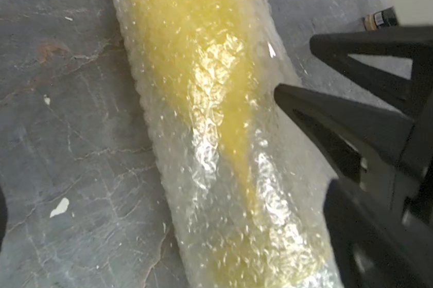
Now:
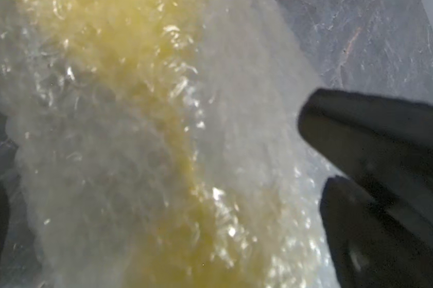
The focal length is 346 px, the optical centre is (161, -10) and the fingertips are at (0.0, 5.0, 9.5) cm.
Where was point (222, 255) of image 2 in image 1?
[276, 241]
